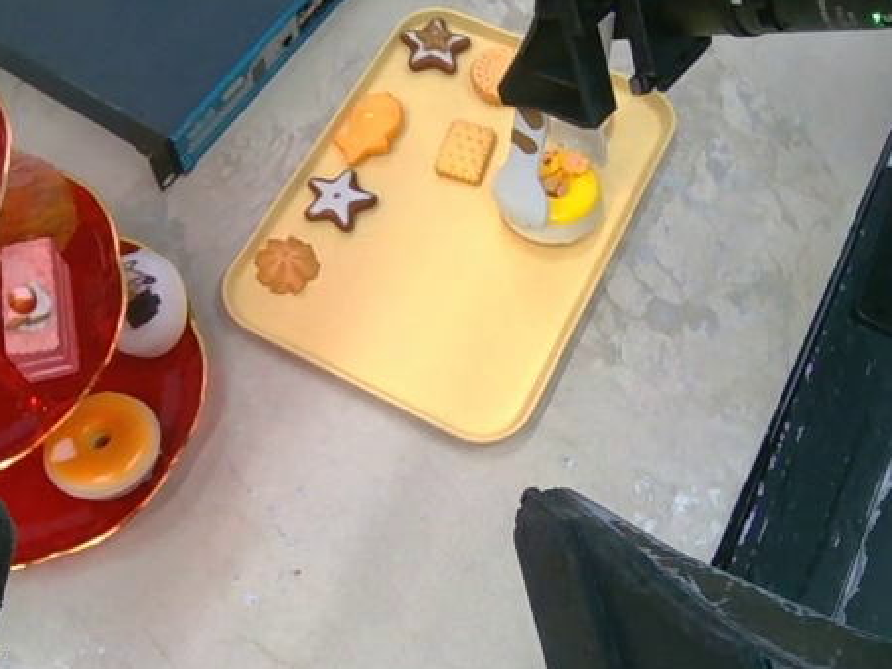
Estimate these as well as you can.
If you slide a card upward over the picture from the bottom, which of the glazed donut near (103, 443) or the pink cake slice near (40, 330) disappears sooner?
Answer: The glazed donut
After a pan to centre the glazed donut near (103, 443) that goes twice as far as needed, on which side of centre does the glazed donut near (103, 443) end up, right or left?
Answer: Right
With y measured upward from the image's bottom edge, which of the pink cake slice near (40, 330) or the glazed donut near (103, 443) comes first when sorting by y ascending?
Answer: The glazed donut
